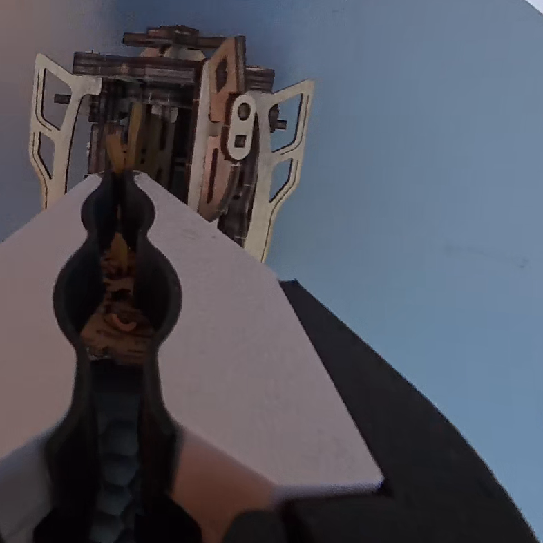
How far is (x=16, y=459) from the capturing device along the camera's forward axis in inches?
2.50

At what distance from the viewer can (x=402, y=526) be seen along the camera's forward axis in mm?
69

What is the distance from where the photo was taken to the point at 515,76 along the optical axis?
0.189 metres

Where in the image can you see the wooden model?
(170, 132)

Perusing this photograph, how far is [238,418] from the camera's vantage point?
0.075 meters

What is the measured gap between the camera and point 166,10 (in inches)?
7.49

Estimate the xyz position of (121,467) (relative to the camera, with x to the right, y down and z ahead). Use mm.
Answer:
(-62, 79, 226)

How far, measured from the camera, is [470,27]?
0.186m

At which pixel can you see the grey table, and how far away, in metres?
[464, 204], 0.201 metres

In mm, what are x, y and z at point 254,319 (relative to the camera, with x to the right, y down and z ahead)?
(-4, 7, 91)

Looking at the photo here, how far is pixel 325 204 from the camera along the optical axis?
206mm

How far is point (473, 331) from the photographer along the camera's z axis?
0.213 m
